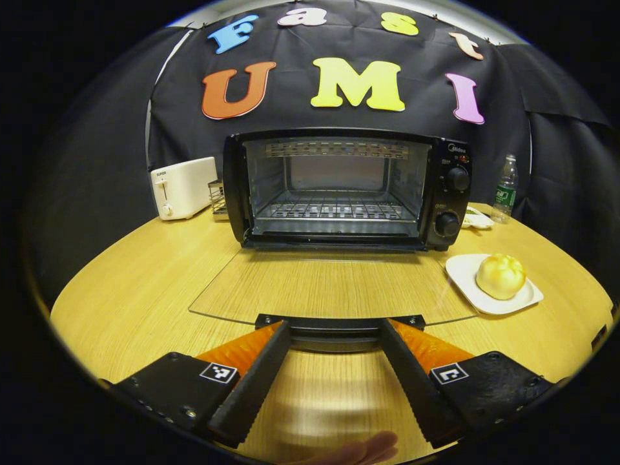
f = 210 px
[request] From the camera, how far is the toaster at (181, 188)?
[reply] Looks like 410mm.
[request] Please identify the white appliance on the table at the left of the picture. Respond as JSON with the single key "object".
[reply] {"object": "toaster"}
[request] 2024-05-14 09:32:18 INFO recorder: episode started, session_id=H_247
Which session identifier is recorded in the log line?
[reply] The recorded session identifier is H_247.
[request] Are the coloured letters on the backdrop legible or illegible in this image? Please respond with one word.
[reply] Legible
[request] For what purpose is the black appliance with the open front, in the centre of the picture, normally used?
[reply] Baking or toasting food
